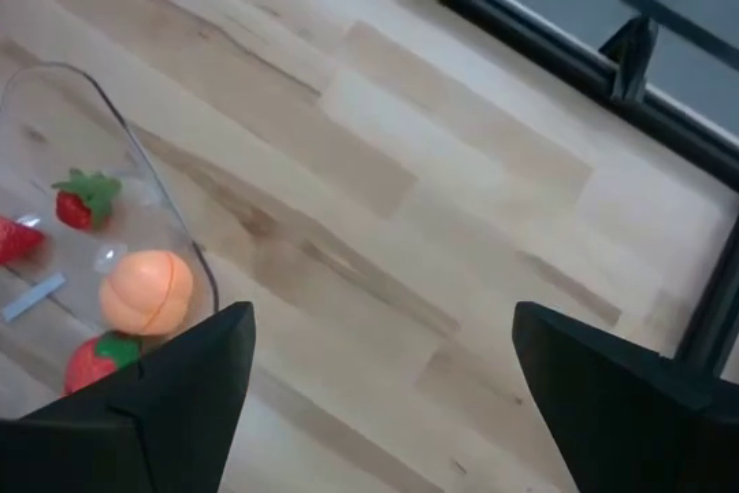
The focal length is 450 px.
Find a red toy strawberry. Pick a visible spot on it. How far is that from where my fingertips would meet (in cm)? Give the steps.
Where the fingertips would meet: at (399, 322), depth ≈ 10.9 cm
Red toy strawberry: at (88, 192), depth ≈ 28.4 cm
Ahead = object depth - fingertip depth = 28.4 - 10.9 = 17.5 cm
Right of the fingertips ≈ -18.3 cm
Down from the fingertips ≈ -5.3 cm
Straight-line distance = sqrt(ahead^2 + right^2 + down^2) = sqrt(17.5^2 + (-18.3)^2 + (-5.3)^2) = 25.9 cm
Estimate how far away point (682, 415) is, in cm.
6.0
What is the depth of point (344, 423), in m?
0.30
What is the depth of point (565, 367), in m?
0.09
